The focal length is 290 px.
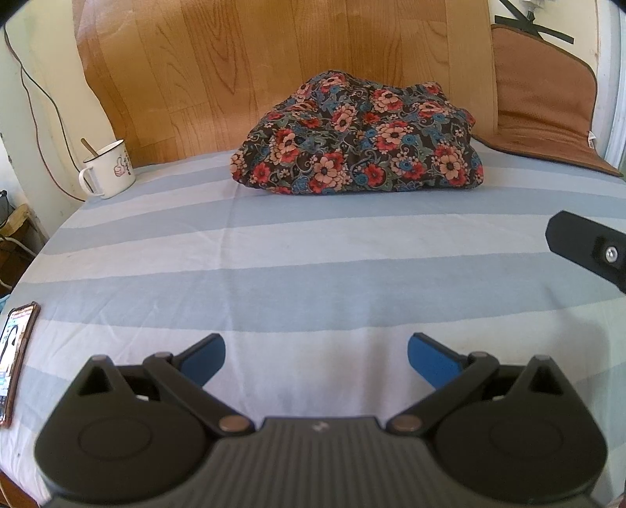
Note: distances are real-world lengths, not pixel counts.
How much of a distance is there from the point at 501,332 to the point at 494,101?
1.706 feet

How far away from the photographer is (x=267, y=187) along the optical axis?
1.074 ft

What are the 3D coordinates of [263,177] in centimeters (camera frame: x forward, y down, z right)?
(31.8, -10.0, -6.3)

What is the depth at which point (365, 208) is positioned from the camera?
0.959ft

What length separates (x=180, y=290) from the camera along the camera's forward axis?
9.15 inches

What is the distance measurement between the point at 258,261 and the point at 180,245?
0.099 meters

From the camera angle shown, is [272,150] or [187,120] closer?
[272,150]

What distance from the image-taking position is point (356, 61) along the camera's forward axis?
1.421 ft

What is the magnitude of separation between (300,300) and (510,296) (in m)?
0.163

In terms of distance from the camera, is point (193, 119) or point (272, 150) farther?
point (193, 119)

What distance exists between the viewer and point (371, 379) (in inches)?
6.35

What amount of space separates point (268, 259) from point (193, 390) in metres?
0.184

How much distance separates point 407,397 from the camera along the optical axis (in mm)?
149

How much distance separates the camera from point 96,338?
7.75 inches

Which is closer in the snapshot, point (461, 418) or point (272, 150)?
point (461, 418)

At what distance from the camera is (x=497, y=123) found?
1.521 ft

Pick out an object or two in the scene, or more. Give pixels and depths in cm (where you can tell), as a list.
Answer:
- white enamel mug (108, 169): 41.4 cm
- dark floral garment (360, 136): 30.2 cm
- blue-and-white striped bed sheet (313, 272): 23.3 cm
- phone (15, 359)

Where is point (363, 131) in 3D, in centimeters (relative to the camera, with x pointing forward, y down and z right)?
(30.4, -15.3, 5.0)
